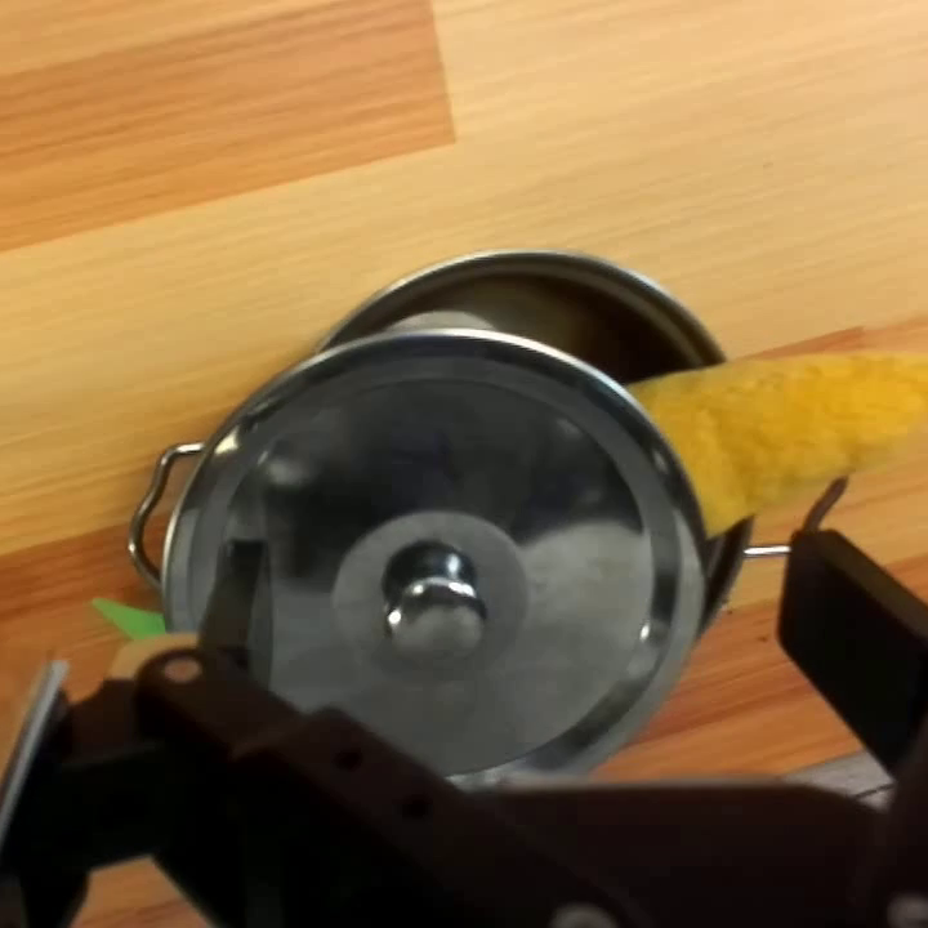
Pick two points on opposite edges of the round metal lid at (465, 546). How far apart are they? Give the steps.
True span ≈ 9.4 cm
Edges: (218, 433), (688, 648)
Apparent span = sqrt((688 - 218)^2 + (648 - 433)^2) = 517 px
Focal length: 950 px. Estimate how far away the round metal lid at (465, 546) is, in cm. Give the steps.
Depth = focal length * true span / apparent span = 950 * 9.4 / 517 = 17.3 cm
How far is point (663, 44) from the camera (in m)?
0.199
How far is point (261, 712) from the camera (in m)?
0.104
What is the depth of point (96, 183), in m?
0.190
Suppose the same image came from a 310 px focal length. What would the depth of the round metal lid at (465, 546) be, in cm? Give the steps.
Depth = focal length * true span / apparent span = 310 * 9.4 / 517 = 5.6 cm
